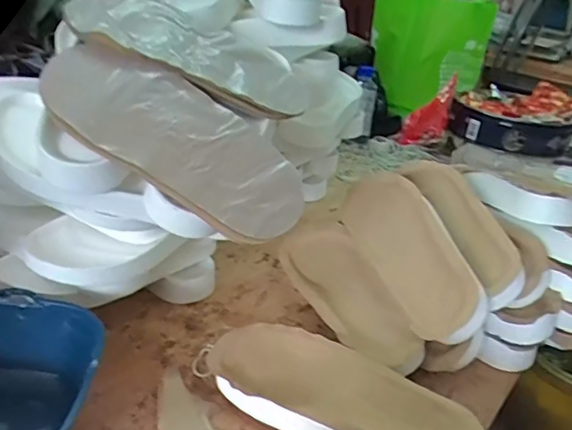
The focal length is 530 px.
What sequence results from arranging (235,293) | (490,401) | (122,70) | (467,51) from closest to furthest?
(122,70) → (490,401) → (235,293) → (467,51)

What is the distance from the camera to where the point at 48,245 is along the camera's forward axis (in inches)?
19.81

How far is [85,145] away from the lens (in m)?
0.422

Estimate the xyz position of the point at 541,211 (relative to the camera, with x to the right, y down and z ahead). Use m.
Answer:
(0.273, -0.004, 0.566)

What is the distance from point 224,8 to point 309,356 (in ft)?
1.400

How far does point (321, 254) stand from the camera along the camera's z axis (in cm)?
69.4

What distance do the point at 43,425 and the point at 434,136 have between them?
97.6 cm

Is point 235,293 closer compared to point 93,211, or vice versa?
point 93,211

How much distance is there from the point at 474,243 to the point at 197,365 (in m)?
0.329

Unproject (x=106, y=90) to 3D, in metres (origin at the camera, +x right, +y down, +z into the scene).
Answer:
(-0.155, -0.107, 0.458)

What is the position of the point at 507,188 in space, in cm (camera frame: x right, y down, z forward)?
(24.7, -3.0, 59.5)

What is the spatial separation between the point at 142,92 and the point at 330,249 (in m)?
0.325

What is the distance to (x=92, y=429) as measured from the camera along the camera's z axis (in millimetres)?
452

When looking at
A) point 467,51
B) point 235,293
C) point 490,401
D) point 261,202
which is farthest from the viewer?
point 467,51

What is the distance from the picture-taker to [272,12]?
0.660 m

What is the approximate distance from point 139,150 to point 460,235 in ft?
1.232

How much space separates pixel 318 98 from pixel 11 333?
1.502 feet

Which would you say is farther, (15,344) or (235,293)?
(235,293)

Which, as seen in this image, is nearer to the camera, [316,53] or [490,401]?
[490,401]

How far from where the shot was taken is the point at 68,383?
467mm

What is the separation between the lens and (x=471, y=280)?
52.4 centimetres

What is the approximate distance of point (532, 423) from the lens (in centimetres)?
131.8

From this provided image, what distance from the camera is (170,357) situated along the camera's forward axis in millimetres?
539
